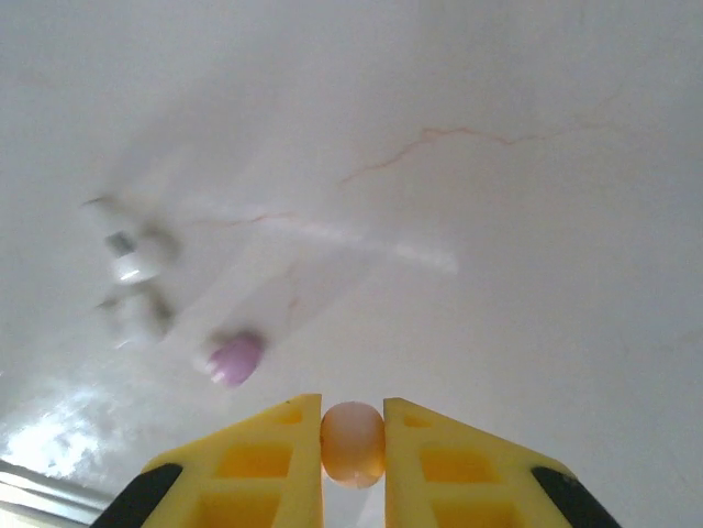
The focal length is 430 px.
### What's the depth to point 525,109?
It's roughly 10.8 centimetres from the lens.

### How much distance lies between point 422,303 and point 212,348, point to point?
It comes to 9.0 centimetres.

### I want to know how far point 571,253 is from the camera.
Around 12.5 centimetres.

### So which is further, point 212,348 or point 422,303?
Point 212,348, by depth.

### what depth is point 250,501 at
Estimated at 5.8 centimetres.

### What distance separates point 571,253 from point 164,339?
Roughly 15.7 centimetres in a straight line.

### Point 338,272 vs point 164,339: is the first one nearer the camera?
Yep.

